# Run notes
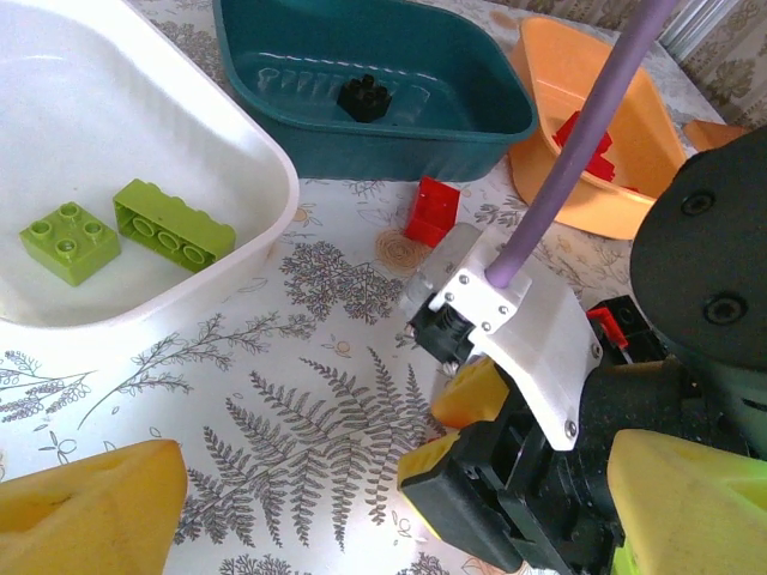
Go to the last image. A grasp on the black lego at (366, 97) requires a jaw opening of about 1.6 inches.
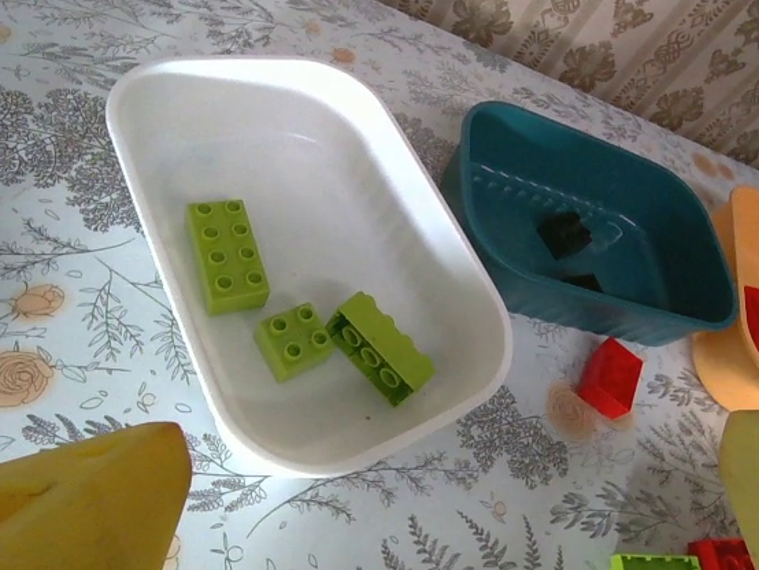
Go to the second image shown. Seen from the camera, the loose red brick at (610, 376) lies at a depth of 14.8 inches.
